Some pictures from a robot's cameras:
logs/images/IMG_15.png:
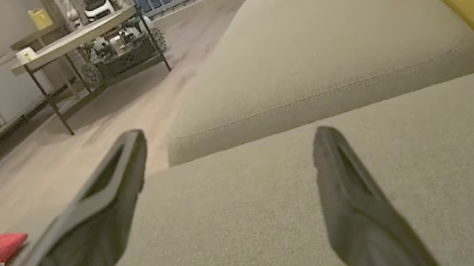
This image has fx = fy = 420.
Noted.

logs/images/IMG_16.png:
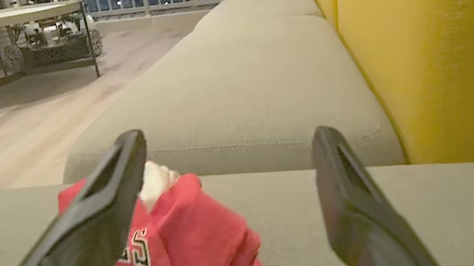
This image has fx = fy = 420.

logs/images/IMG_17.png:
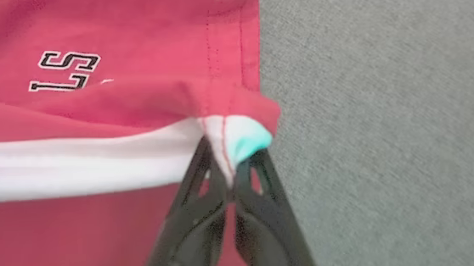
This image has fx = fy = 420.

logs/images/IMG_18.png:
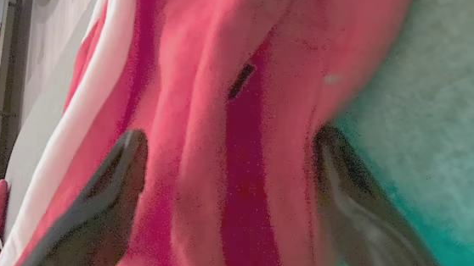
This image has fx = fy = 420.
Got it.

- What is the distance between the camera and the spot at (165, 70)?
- The spot at (165, 70) sits about 0.132m away.
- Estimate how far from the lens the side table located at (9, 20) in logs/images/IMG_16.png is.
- Somewhere near 1.985m.
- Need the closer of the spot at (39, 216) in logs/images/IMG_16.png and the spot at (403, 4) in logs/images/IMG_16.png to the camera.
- The spot at (39, 216) in logs/images/IMG_16.png is in front.
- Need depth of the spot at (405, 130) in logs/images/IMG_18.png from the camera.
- Approximately 0.090m.
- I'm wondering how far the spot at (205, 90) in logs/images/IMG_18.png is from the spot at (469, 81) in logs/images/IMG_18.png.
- 0.056m or so.
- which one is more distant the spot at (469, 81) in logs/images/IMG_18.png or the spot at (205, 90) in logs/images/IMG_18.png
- The spot at (205, 90) in logs/images/IMG_18.png sits farther back.
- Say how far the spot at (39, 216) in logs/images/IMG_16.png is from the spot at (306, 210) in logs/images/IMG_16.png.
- They're about 0.274m apart.
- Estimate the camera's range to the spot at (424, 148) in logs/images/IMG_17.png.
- That's 0.242m.
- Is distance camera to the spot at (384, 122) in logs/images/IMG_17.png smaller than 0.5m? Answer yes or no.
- Yes
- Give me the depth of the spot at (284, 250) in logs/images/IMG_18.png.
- Around 0.101m.
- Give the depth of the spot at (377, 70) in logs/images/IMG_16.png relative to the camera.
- It's about 0.853m away.
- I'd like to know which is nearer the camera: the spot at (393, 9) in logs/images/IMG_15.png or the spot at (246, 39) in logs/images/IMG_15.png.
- The spot at (393, 9) in logs/images/IMG_15.png is the nearer one.
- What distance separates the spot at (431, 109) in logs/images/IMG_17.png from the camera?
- Its depth is about 0.249m.
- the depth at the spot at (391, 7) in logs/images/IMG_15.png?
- Maybe 0.765m.
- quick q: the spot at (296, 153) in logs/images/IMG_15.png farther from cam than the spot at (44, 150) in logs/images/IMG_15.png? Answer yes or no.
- No
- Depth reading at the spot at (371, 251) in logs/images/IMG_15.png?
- It's roughly 0.077m from the lens.
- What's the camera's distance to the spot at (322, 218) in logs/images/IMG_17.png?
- I'd say 0.224m.
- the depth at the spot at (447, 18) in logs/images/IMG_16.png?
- 0.520m or so.
